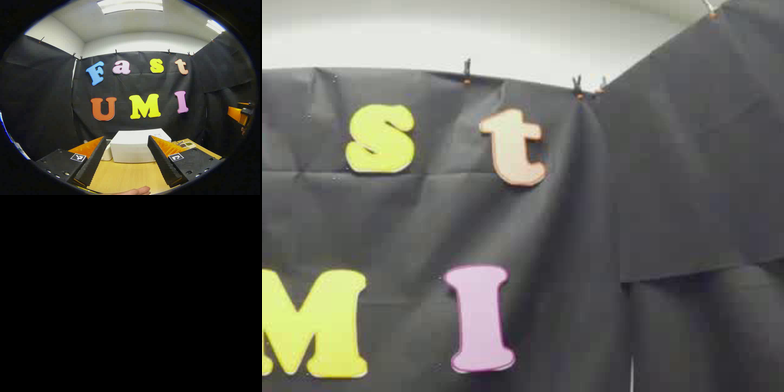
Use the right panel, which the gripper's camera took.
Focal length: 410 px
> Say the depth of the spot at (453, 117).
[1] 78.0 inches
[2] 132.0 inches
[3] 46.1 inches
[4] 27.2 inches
3
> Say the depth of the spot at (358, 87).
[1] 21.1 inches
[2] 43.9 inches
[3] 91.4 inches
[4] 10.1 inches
2
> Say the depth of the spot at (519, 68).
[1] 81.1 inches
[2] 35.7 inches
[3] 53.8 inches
3
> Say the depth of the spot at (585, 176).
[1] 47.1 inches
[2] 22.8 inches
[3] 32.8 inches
1
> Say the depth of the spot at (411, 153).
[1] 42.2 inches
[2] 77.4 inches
1
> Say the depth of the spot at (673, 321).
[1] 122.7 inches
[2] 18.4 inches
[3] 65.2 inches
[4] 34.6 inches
4
